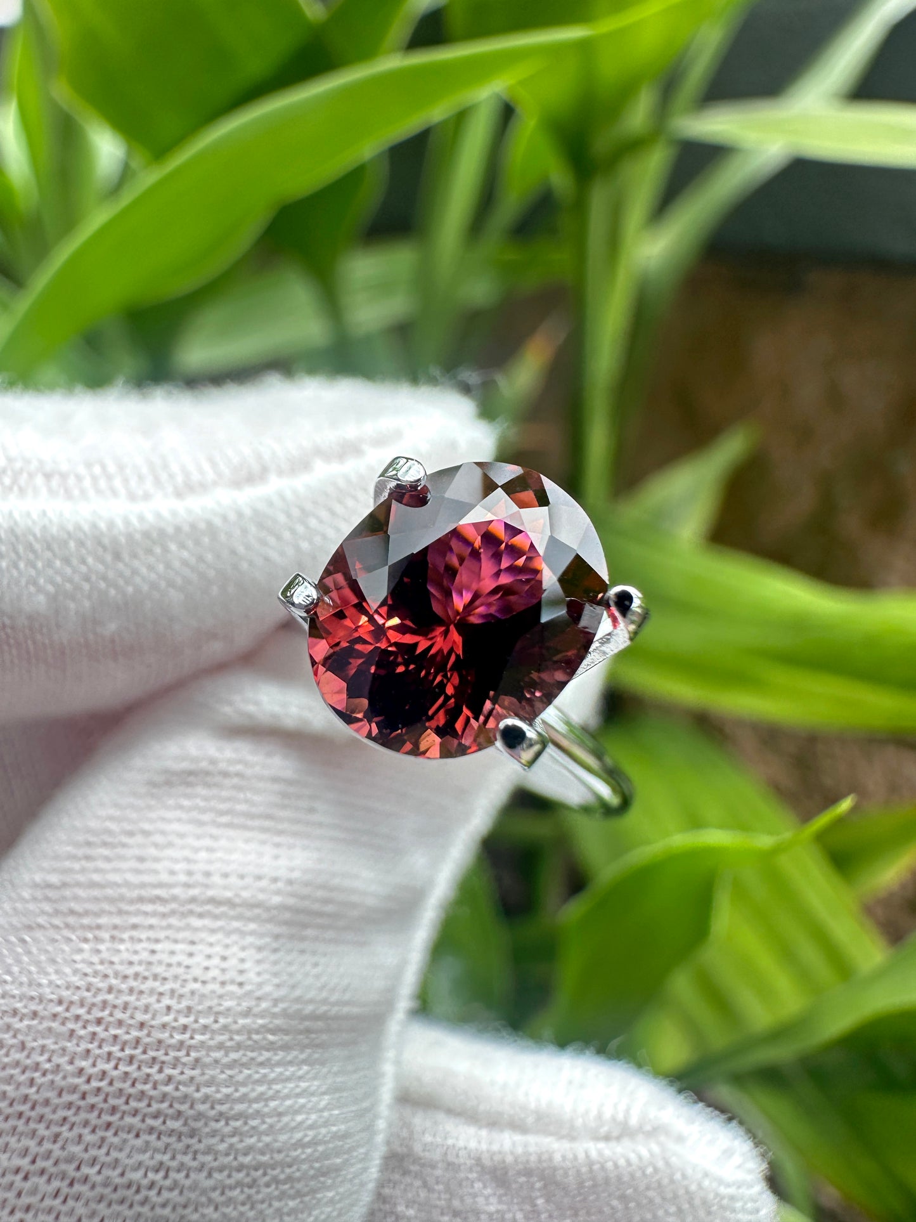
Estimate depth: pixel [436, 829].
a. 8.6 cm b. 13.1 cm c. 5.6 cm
c.
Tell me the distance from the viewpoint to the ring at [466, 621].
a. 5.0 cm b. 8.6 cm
a.
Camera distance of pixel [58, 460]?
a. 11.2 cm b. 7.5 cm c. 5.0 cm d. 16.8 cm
c.
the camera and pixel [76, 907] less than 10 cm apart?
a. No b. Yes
b.
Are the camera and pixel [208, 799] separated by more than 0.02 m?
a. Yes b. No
a.
